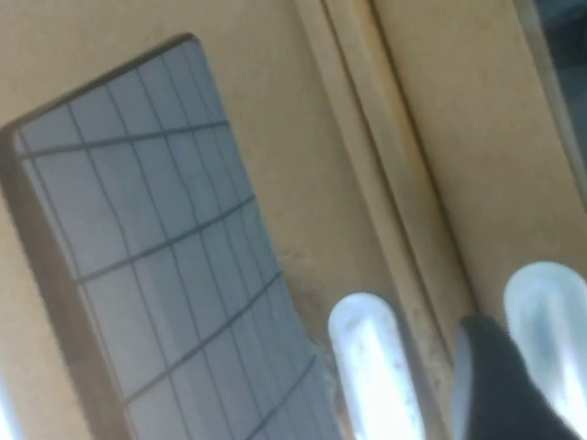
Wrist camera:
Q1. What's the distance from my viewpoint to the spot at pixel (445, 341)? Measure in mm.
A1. Roughly 147 mm from the viewpoint.

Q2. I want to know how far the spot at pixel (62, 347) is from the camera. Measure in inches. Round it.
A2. Roughly 8 in from the viewpoint.

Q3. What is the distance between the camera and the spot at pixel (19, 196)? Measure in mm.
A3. The spot at pixel (19, 196) sits about 200 mm away.

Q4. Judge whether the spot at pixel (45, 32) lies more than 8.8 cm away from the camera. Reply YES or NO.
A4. YES

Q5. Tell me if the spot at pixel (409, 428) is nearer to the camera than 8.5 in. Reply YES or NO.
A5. YES

